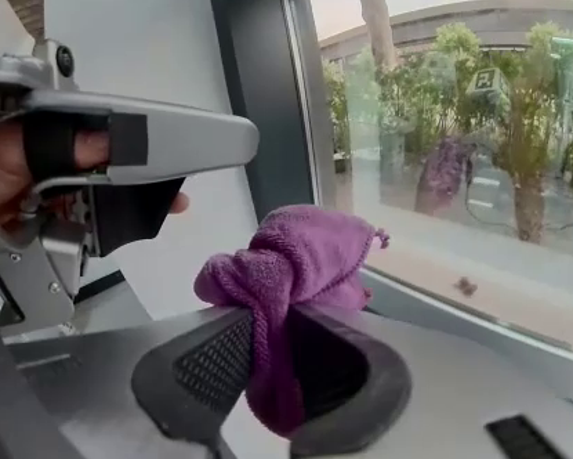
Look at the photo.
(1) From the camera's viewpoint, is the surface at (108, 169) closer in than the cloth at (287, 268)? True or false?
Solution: true
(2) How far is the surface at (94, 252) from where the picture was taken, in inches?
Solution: Around 4.2 in.
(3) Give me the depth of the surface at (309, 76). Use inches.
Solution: The camera is 12.0 in from the surface at (309, 76).
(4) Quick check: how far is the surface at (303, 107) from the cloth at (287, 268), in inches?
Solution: The distance is about 12.8 in.
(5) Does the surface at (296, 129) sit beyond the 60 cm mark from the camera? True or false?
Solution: false
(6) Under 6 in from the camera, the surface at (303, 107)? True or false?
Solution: false
